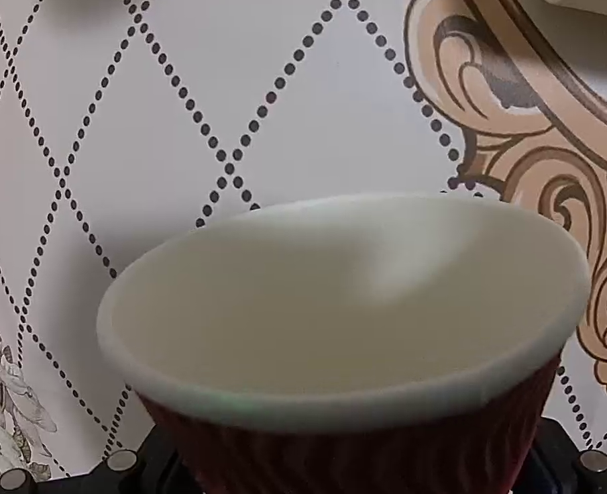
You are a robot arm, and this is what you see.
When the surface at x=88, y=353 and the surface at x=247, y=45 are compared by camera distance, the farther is the surface at x=88, y=353.
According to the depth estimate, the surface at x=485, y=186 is 10.9 centimeters from the camera.
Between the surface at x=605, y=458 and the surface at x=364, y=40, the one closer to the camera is the surface at x=605, y=458.
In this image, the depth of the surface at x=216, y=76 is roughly 11.4 centimeters.
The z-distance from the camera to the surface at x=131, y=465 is 7.5 centimeters.
